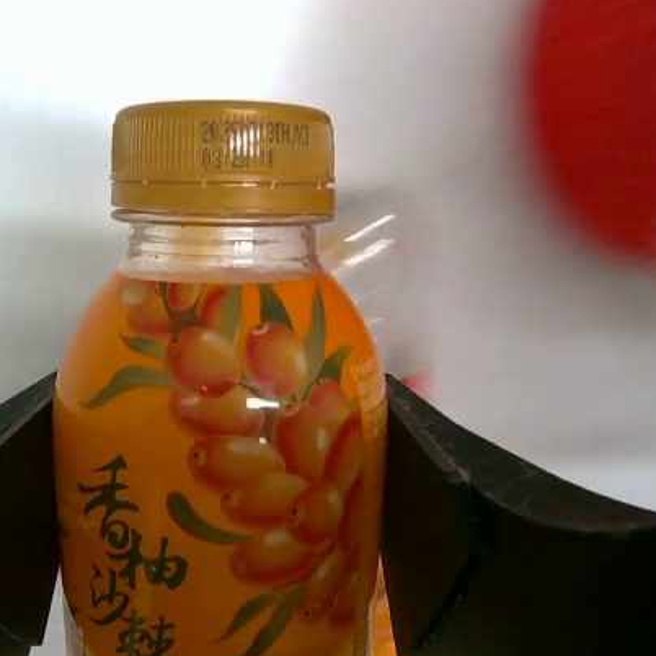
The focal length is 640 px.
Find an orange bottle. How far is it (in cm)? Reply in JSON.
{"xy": [221, 408], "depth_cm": 9.3}
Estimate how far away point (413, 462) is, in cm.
10.3
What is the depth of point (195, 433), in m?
0.093
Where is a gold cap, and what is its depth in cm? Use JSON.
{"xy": [217, 160], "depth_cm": 9.9}
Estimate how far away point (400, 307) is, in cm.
27.5
